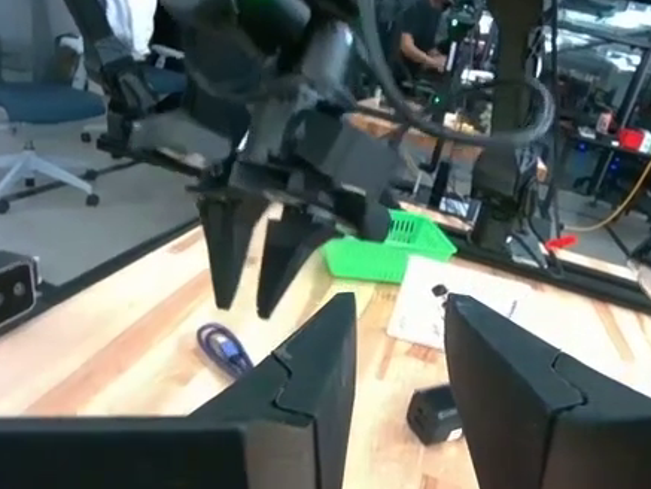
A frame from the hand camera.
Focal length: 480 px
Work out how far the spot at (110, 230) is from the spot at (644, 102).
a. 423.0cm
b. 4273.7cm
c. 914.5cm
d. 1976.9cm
a.
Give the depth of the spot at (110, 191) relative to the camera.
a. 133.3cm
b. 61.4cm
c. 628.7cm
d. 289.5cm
d.
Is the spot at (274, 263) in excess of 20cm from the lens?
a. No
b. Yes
b.
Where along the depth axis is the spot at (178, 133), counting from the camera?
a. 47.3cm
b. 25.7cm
b.
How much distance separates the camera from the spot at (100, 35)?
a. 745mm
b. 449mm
a.
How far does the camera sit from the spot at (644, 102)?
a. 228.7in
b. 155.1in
b.
